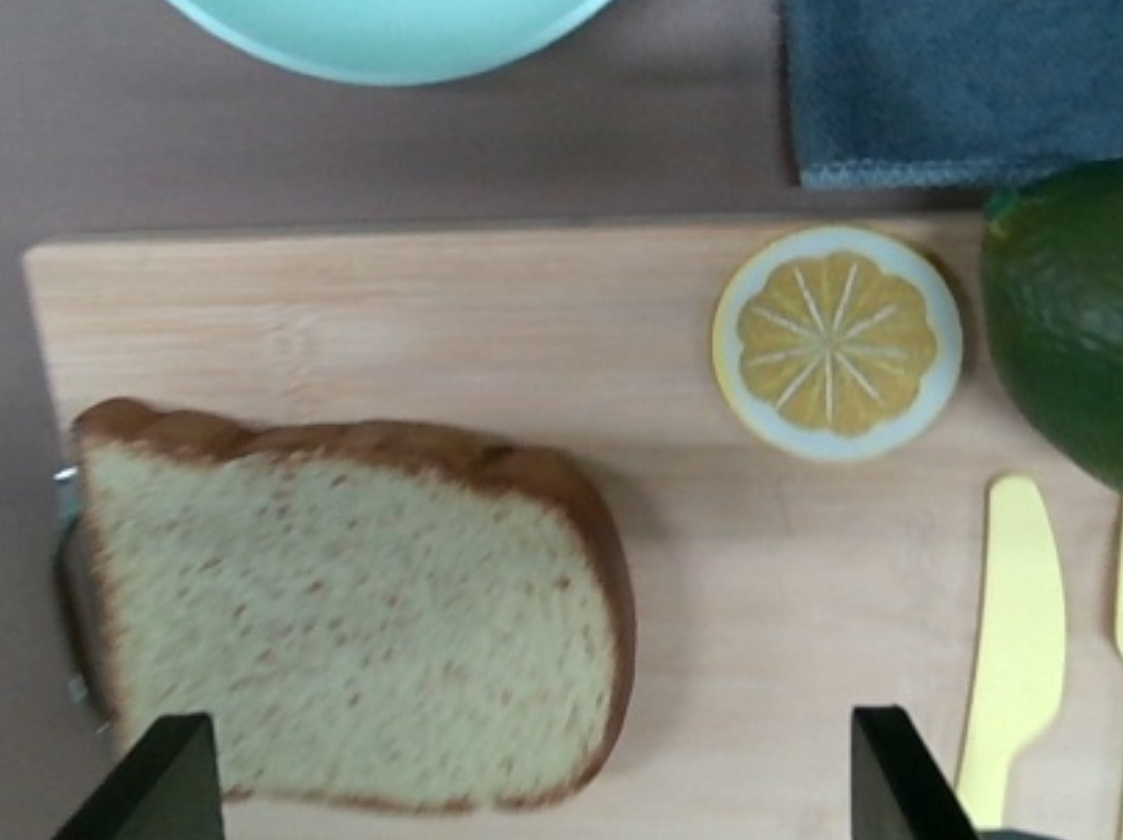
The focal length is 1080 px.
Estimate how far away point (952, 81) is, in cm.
24.1
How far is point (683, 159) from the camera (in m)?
0.258
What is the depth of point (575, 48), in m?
0.254
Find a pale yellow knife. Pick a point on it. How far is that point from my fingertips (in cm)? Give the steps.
Where the fingertips would meet: pixel (537, 724), depth ≈ 16.4 cm
Pale yellow knife: pixel (1013, 641), depth ≈ 27.5 cm
Forward = object depth − fingertip depth = 27.5 − 16.4 = 11.1 cm
Right of the fingertips ≈ 11.5 cm
Down from the fingertips ≈ 1.9 cm
Total distance = √(forward² + right² + down²) = √(11.1² + 11.5² + 1.9²) = 16.1 cm
